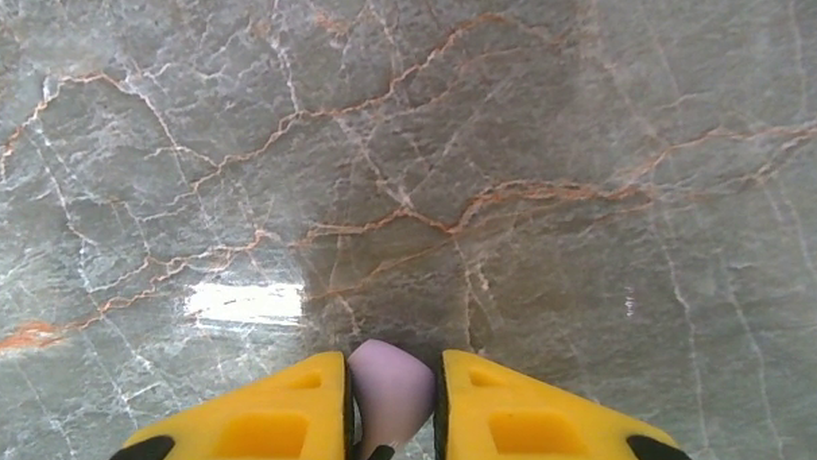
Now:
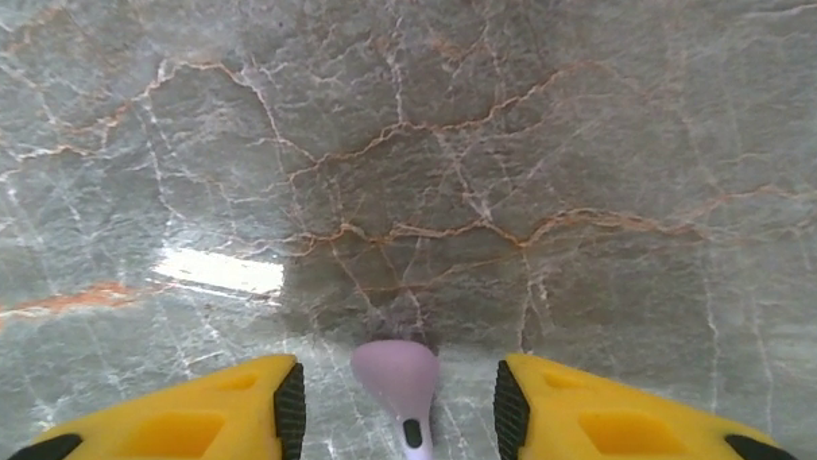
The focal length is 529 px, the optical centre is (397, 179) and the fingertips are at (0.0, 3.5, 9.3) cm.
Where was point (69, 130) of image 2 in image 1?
out of view
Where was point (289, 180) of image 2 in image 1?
[193, 189]
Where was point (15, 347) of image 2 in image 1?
out of view
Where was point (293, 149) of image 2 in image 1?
[191, 155]
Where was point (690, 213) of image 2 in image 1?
[633, 172]
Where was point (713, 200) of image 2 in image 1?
[657, 154]
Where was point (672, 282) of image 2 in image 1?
[626, 254]
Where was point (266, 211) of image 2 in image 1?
[176, 226]
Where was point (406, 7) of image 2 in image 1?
out of view
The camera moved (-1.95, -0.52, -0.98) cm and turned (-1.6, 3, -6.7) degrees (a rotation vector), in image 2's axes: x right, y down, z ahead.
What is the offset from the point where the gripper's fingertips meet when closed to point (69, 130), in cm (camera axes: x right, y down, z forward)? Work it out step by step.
Match in image 1: out of view, so can't triangulate
Depth by eye: about 10.1 cm
Right of the camera = (x - centre x) * depth / focal length = (69 - 397) * 10.1 / 529 = -6.3 cm
Down from the camera = (y - centre y) * depth / focal length = (130 - 179) * 10.1 / 529 = -0.9 cm
From the fingertips = (right, down, depth) - fingertips = (-6.3, -0.9, 10.1) - (0.0, 3.5, 9.3) = (-6.3, -4.4, 0.8) cm
If I closed now, would that point be between the fingertips? no
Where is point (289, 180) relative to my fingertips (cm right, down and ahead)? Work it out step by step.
Match in image 1: (193, 189)
Lens distortion: small
Corrected for the turn = (193, 189) rotated by (1.6, -3, 6.7) degrees = (162, 148)
Shift in x = 162 - 289 = -127 px
Pixels from centre = 162 - 397 = -235 px
Depth = (focal length * move right - pixels from centre * move ahead) / shift = (529 * (-1.95) - (-235) * (-0.98)) / (-127) = (-1031.55 - 230.3) / (-127) = -1261.85 / (-127) = 9.9 cm
Right of the camera = (x - centre x) * depth / focal length = (289 - 397) * 9.9 / 529 = -2.0 cm
Down from the camera = (y - centre y) * depth / focal length = (180 - 179) * 9.9 / 529 = 0.0 cm
From the fingertips = (right, down, depth) - fingertips = (-2.0, 0.0, 9.9) - (0.0, 3.5, 9.3) = (-2.0, -3.5, 0.6) cm
If I closed now, would that point be between the fingertips? no
